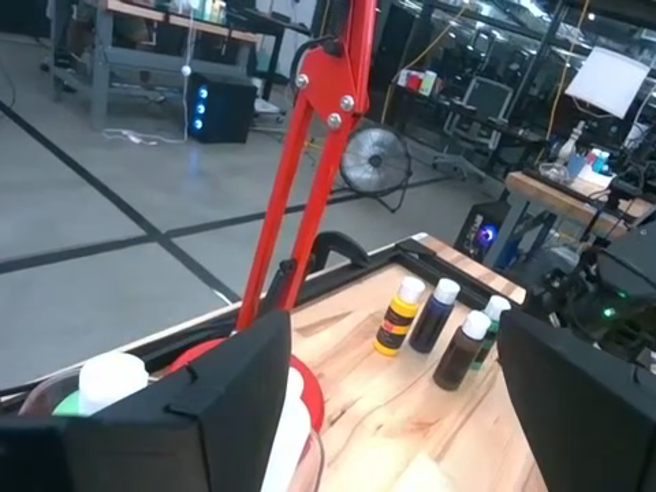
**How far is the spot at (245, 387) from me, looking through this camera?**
Depth: 0.072 meters.

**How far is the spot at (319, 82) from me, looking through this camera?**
Depth: 0.285 meters.

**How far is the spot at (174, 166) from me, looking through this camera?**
Depth: 3.098 meters.

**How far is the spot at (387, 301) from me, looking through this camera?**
Depth: 0.655 meters.

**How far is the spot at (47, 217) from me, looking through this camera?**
Depth: 2.138 meters.

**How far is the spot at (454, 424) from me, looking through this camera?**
Depth: 0.468 meters.

